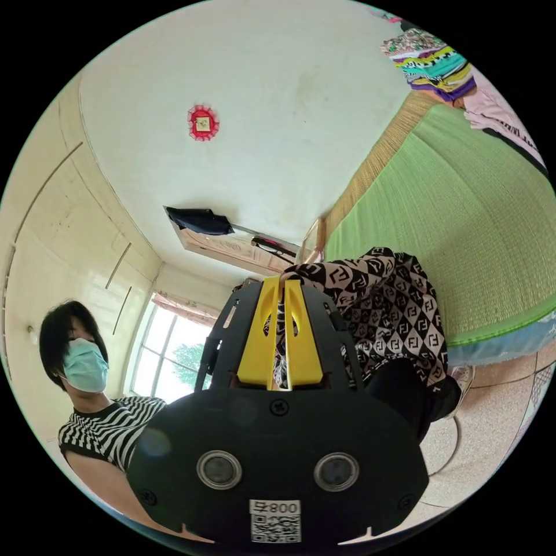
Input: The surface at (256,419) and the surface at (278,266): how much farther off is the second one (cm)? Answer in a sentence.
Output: The surface at (278,266) sits 284.7 centimeters further back.
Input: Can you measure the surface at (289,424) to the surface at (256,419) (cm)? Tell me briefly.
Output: Estimated: 1.1 centimeters.
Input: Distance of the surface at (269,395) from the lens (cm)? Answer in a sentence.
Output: The surface at (269,395) sits about 4.8 centimeters away.
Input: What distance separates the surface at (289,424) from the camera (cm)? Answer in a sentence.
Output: I'd estimate 4.0 centimeters.
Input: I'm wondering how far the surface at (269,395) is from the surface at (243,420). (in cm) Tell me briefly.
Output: Roughly 1.2 centimeters.
